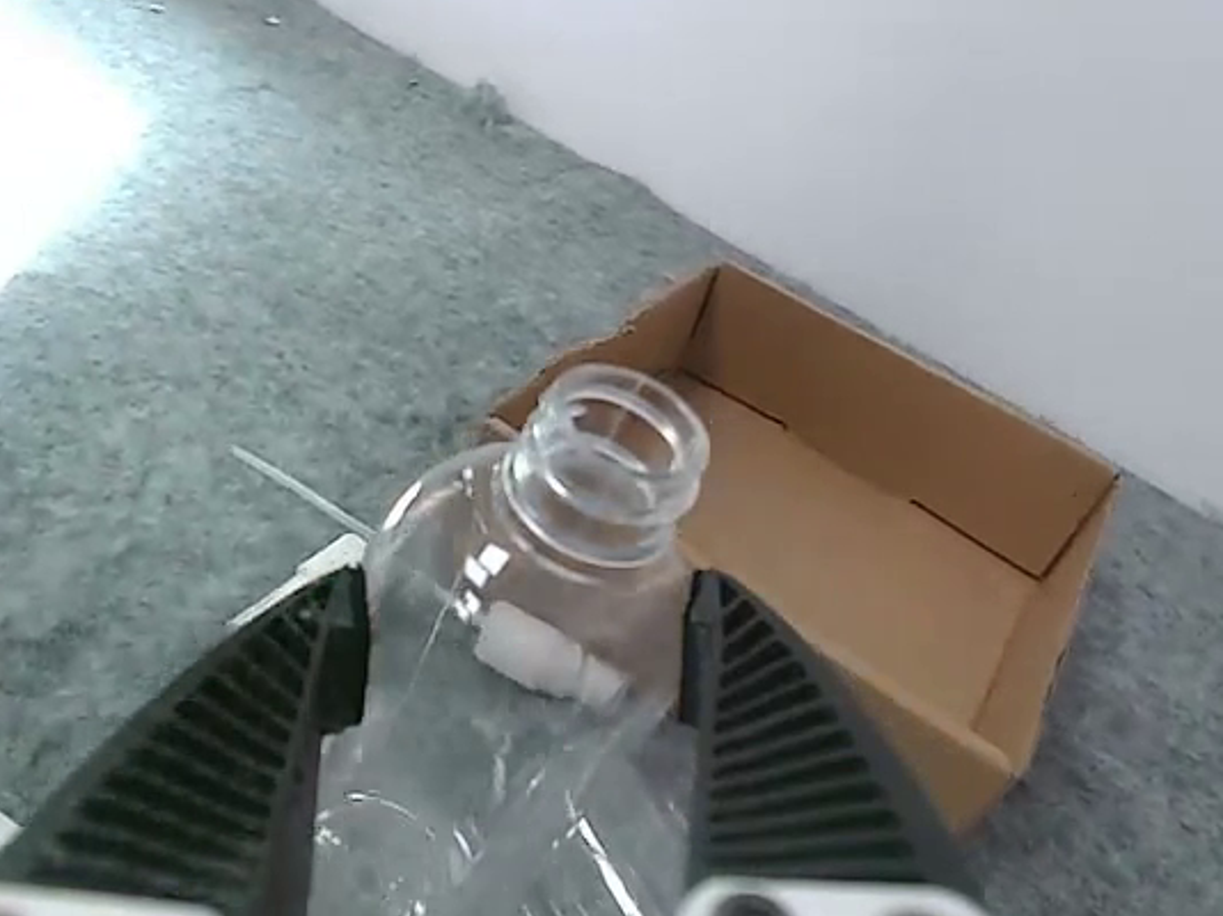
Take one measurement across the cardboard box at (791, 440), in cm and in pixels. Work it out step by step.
Real size ≈ 16.3 cm
Opposite edges: (641, 312), (1057, 667)
Size in the image = √((1057 − 641)² + (667 − 312)²) = 547 px
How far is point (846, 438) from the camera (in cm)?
37.1
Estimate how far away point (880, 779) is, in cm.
8.8
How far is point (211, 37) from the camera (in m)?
0.530
